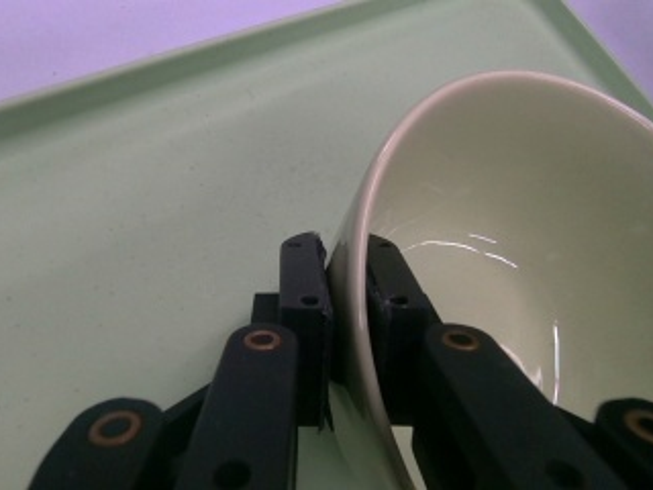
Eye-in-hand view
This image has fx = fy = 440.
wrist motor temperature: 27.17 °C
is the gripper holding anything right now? Yes, its fingers are on either side of the wall of a pale bowl.
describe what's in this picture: A black two-finger gripper has the edge of a cream bowl with a pinkish rim between its fingers, over a pale green tray on a light purple surface.
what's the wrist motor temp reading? 27.17 °C
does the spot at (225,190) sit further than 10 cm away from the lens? Yes.
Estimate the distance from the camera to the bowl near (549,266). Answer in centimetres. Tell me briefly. Roughly 17 cm from the viewpoint.
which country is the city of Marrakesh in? Morocco
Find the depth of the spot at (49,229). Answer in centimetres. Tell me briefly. Around 11 cm.
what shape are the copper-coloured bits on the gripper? They're small round rings.
